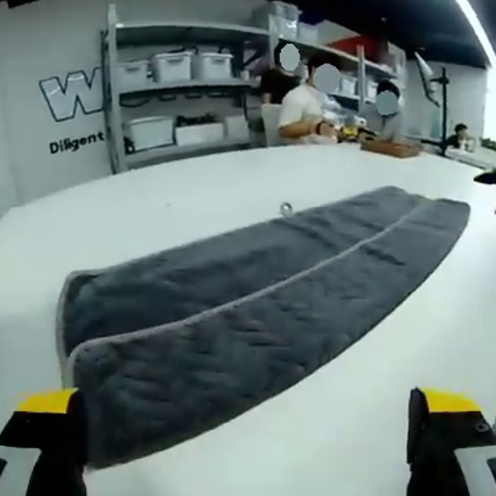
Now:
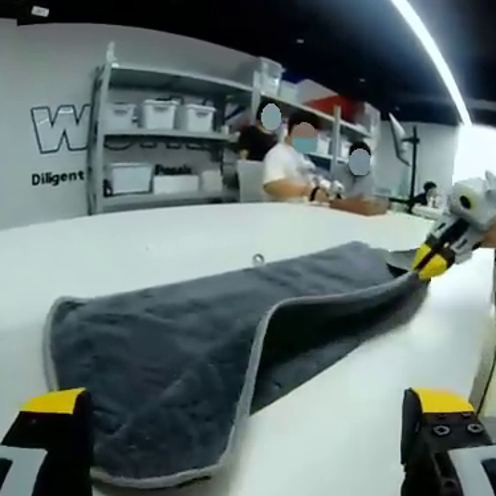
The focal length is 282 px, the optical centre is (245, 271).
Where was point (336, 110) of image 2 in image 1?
[359, 50]
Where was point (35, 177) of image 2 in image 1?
[53, 145]
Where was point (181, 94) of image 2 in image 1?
[194, 44]
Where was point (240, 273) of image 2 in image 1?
[266, 226]
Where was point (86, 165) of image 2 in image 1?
[105, 125]
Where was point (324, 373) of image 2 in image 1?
[356, 346]
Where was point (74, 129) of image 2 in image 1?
[88, 93]
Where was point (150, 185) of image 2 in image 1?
[173, 137]
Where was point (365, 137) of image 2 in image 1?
[391, 77]
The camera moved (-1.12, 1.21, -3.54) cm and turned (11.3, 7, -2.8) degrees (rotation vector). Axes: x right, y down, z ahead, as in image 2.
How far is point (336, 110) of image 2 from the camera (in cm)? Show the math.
Match in image 1: (359, 50)
Lens distortion: too large to triangulate
Depth ≈ 326.3 cm
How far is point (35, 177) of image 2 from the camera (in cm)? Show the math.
Match in image 1: (53, 145)
Lens distortion: too large to triangulate
Depth ≈ 191.8 cm
